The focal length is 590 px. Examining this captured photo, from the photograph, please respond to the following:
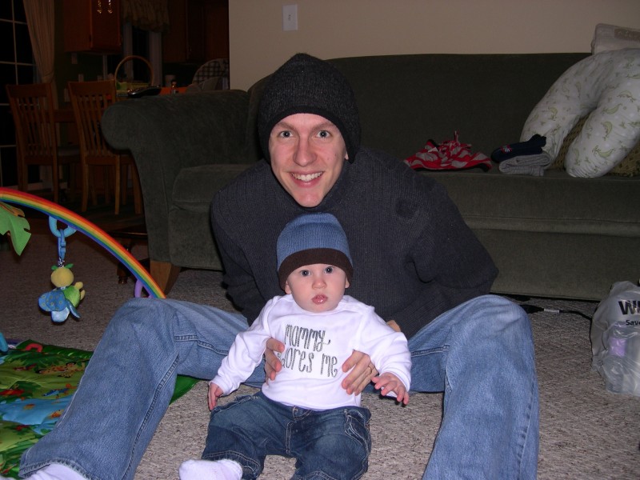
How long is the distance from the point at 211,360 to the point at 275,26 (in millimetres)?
2598

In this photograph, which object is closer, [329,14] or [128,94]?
[329,14]

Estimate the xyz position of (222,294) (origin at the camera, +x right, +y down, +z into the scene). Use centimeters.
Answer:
(-43, 24, 263)

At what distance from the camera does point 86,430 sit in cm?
100

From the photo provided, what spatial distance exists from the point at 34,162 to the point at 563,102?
4619mm

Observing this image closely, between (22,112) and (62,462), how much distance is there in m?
5.09

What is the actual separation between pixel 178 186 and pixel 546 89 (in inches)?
67.2

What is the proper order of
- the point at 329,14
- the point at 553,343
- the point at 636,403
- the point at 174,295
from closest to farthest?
the point at 636,403 → the point at 553,343 → the point at 174,295 → the point at 329,14

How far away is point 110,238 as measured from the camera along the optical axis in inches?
62.5

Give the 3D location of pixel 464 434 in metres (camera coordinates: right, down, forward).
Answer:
(0.23, 0.31, 0.94)

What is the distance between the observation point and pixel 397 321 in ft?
4.26

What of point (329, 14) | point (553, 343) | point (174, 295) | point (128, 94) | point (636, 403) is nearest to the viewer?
point (636, 403)

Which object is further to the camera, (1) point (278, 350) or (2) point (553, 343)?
(2) point (553, 343)

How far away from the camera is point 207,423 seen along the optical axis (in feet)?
4.86

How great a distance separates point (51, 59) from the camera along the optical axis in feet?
21.2

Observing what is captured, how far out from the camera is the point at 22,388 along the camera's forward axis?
5.09 ft

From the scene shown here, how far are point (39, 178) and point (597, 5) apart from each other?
18.9ft

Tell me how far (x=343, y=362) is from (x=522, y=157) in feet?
4.65

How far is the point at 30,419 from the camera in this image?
140cm

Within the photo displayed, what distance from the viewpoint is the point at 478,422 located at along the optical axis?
952 mm

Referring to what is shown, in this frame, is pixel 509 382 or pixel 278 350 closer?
pixel 509 382

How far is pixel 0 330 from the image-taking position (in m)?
2.01

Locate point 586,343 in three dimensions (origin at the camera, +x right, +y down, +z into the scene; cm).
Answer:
(89, 35, 198)
